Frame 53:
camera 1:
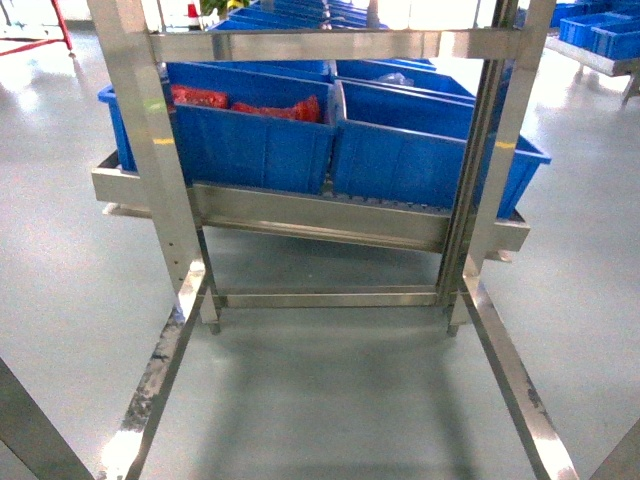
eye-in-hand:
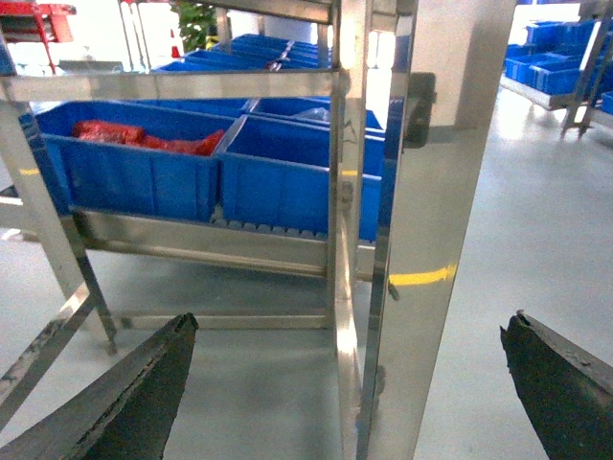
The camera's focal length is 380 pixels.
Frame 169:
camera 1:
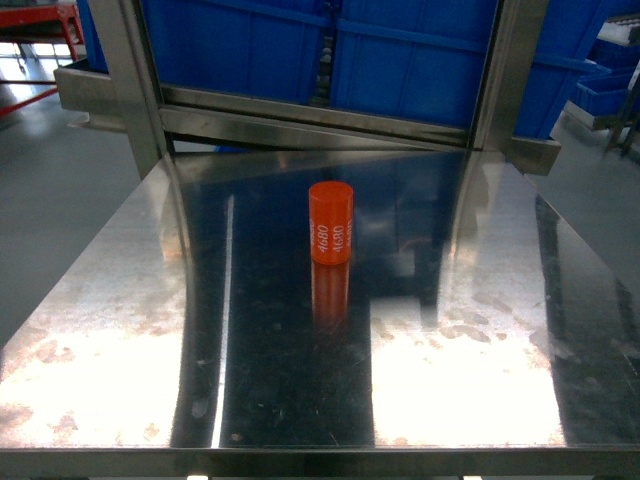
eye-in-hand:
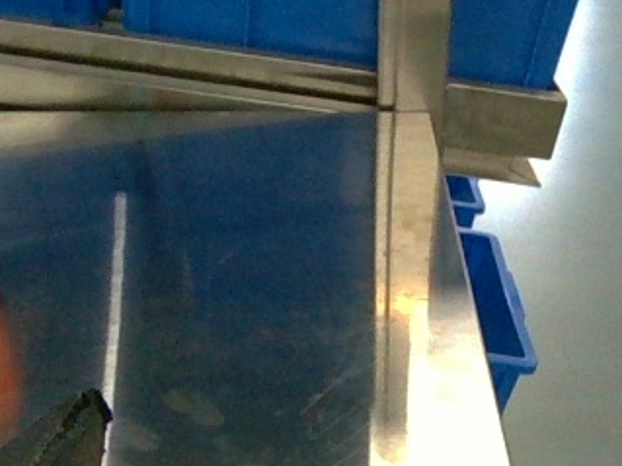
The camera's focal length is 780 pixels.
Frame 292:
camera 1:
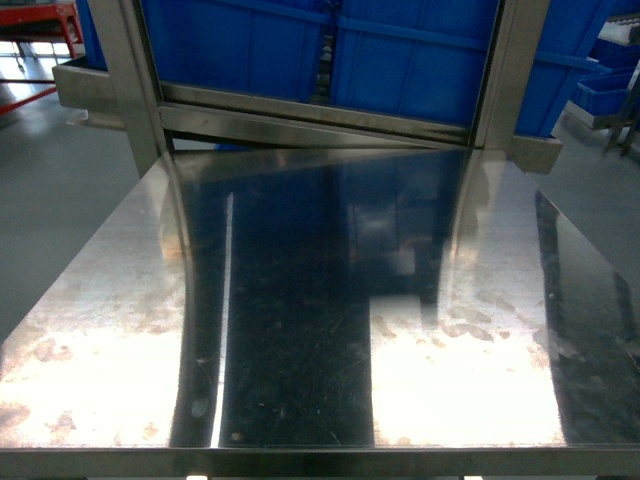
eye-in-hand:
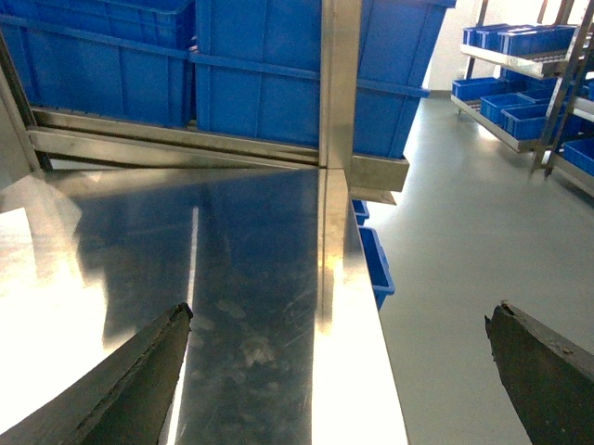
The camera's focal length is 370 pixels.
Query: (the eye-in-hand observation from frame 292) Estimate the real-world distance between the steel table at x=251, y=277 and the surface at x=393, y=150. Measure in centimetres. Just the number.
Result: 50.1
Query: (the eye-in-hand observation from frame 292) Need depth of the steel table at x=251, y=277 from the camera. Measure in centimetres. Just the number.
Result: 43.9
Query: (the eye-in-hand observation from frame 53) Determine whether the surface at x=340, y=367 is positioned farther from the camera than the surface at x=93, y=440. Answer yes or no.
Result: yes
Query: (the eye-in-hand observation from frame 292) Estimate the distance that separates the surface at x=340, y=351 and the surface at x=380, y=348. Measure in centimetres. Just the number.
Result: 3.9
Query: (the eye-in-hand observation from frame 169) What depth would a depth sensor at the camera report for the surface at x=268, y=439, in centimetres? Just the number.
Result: 37.8
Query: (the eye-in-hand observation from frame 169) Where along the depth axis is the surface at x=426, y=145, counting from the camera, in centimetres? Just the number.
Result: 67.6
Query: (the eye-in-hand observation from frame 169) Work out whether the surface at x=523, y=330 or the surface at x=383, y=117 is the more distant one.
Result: surface at x=523, y=330
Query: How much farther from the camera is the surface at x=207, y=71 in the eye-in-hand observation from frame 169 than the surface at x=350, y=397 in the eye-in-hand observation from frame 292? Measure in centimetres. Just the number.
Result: 47.6
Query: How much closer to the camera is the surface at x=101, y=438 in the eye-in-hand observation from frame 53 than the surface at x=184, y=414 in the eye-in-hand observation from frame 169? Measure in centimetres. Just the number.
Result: 32.7
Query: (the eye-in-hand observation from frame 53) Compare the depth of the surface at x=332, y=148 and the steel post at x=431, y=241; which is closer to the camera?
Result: steel post at x=431, y=241
